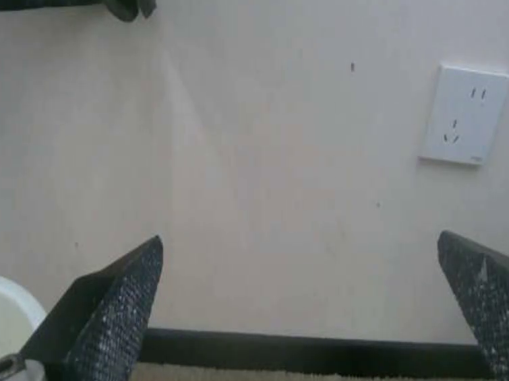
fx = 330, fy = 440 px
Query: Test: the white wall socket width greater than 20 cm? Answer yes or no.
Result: No.
